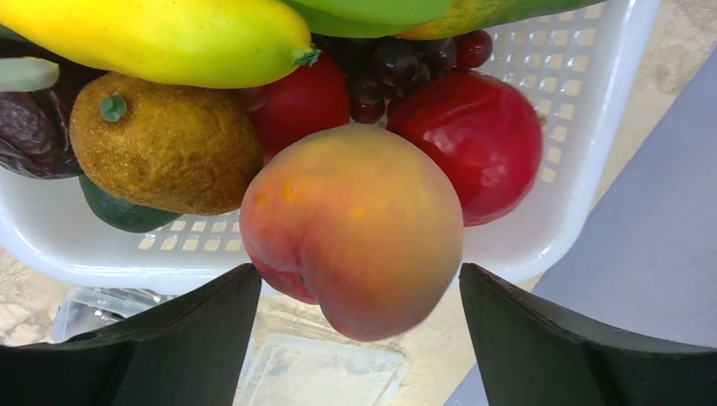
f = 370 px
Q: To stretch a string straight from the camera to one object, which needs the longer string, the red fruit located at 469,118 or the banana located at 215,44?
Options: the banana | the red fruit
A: the red fruit
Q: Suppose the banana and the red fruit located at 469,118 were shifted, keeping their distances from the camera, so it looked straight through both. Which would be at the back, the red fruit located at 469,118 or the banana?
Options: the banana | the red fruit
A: the red fruit
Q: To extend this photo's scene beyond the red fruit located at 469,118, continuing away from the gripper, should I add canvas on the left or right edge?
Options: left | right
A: right
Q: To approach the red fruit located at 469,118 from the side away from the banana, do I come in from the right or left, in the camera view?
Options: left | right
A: right
